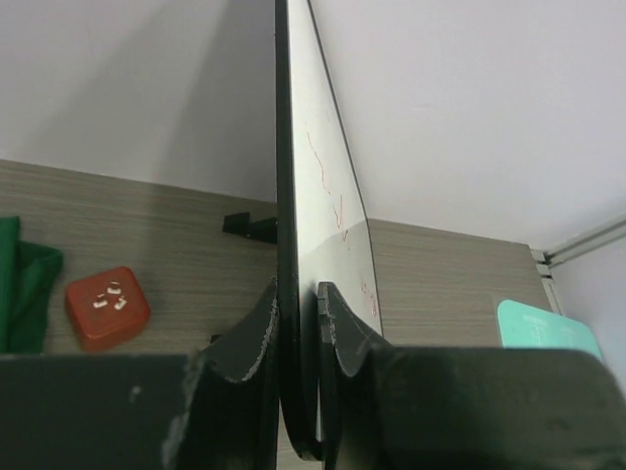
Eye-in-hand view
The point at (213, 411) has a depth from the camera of 4.4cm.
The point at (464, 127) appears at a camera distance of 44.7cm.
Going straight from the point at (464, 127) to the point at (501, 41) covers 10.9cm.
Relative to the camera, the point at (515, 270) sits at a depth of 70.2cm.
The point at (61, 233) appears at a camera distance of 40.6cm.
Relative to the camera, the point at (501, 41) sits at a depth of 35.0cm.
